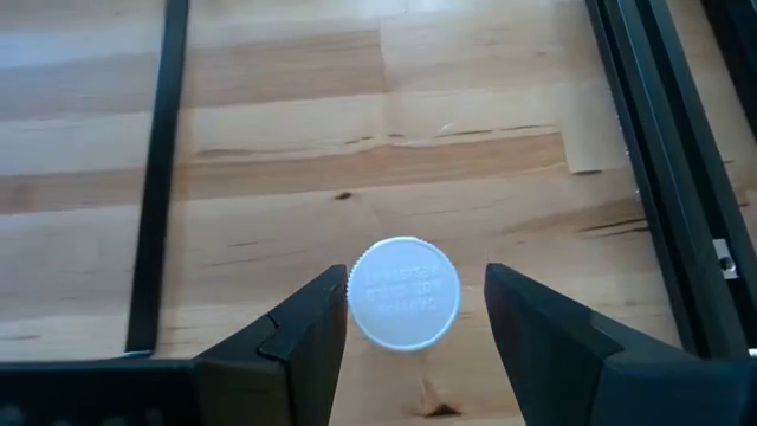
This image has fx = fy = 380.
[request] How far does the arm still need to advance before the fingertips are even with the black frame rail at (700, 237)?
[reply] 0.031 metres.
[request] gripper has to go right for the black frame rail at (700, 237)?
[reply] Yes.
